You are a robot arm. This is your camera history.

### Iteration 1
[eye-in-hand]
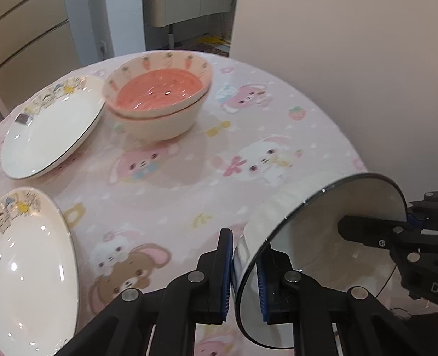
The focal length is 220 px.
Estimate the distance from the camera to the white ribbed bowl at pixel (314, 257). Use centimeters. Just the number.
13.7

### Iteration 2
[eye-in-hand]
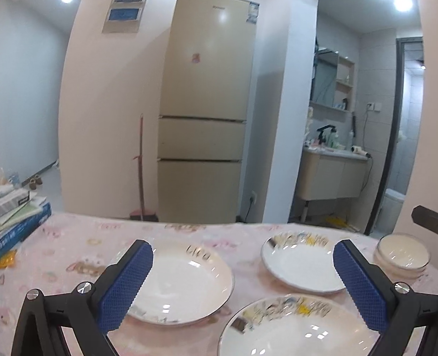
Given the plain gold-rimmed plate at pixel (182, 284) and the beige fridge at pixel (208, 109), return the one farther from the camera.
beige fridge
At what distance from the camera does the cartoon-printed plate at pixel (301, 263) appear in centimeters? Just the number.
39.9
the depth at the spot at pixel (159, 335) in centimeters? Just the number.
22.3
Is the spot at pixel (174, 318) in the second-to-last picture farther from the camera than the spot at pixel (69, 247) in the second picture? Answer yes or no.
no

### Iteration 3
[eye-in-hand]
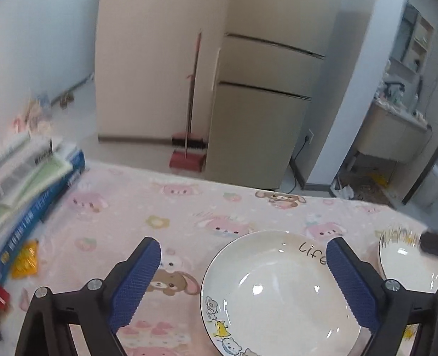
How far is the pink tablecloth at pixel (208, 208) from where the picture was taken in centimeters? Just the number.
34.2
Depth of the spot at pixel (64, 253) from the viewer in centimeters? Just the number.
23.0
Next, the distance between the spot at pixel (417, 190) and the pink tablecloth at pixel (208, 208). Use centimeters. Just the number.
244.7
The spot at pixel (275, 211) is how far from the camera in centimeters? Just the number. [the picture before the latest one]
165.1
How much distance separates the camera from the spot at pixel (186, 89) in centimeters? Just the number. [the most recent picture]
140.2
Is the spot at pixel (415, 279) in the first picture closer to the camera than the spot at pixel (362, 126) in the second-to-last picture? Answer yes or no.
yes
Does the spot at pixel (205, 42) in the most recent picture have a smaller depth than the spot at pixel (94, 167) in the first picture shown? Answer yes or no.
no
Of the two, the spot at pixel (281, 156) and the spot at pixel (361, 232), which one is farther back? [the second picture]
spot at pixel (361, 232)
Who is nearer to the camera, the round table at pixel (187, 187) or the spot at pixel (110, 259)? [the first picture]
spot at pixel (110, 259)
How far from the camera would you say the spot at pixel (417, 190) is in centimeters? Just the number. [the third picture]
159.1
